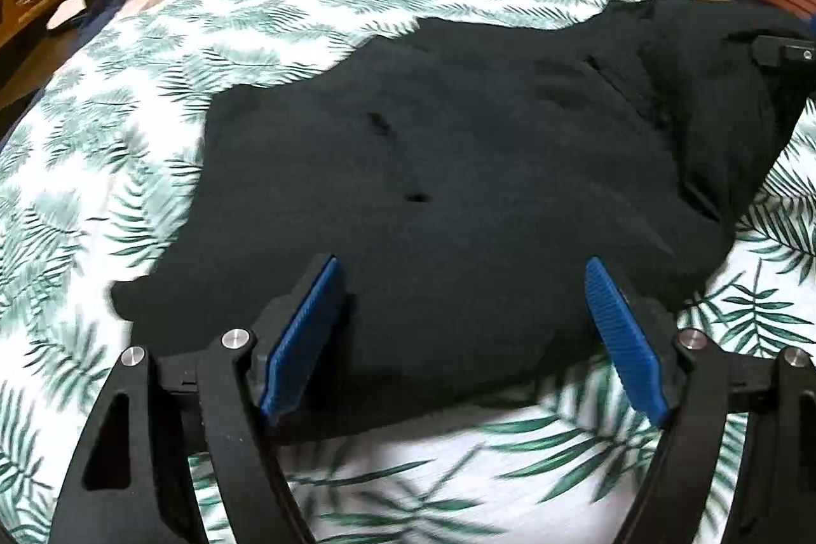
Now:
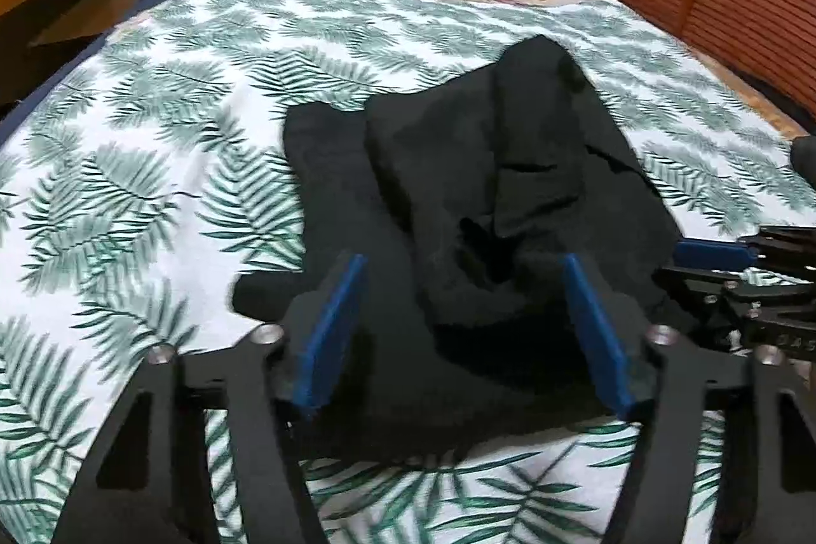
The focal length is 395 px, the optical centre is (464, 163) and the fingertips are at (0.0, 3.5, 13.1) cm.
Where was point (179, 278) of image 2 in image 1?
[89, 302]
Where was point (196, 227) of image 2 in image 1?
[105, 249]
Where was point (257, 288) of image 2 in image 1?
[137, 294]
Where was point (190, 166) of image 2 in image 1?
[101, 190]
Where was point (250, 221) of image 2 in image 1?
[151, 231]
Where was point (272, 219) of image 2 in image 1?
[169, 225]
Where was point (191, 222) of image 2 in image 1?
[100, 245]
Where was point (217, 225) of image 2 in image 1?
[123, 242]
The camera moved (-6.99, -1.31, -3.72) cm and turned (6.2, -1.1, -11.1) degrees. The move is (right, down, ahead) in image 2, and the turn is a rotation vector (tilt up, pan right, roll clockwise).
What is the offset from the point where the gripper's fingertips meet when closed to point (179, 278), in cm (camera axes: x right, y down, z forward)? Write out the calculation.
Match in image 1: (89, 302)
Lens distortion: too large to triangulate
Estimated depth ≈ 18.0 cm
Right of the camera ≈ -16.8 cm
Down from the camera ≈ 6.8 cm
From the fingertips = (right, down, depth) - fingertips = (-16.8, 6.8, 18.0) - (0.0, 3.5, 13.1) = (-16.8, 3.3, 4.9) cm
If I closed now, would that point be between the fingertips? no
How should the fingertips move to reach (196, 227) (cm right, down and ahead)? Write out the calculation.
Match in image 1: (105, 249)
Lens distortion: too large to triangulate
Estimated depth ≈ 21.4 cm
Right of the camera ≈ -17.7 cm
Down from the camera ≈ 4.3 cm
From the fingertips = (right, down, depth) - fingertips = (-17.7, 4.3, 21.4) - (0.0, 3.5, 13.1) = (-17.7, 0.8, 8.3) cm
If I closed now, would that point be between the fingertips? no
